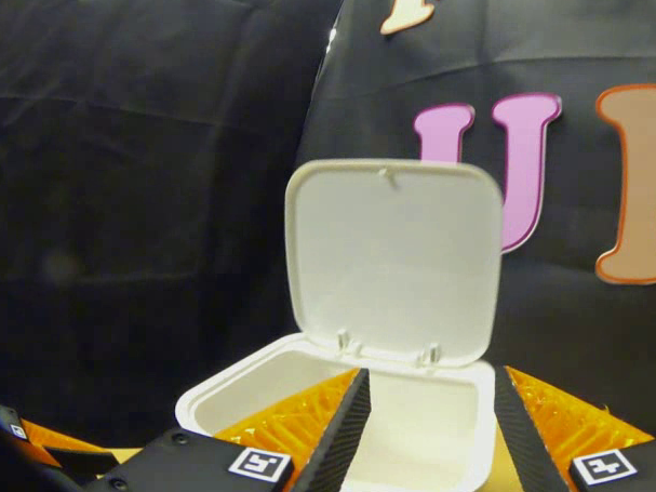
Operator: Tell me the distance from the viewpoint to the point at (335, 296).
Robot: about 32.1 cm
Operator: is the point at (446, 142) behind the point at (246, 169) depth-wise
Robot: no
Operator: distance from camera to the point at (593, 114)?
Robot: about 37.8 cm
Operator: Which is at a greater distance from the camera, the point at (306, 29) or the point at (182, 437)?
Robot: the point at (306, 29)
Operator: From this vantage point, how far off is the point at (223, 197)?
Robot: about 91.3 cm
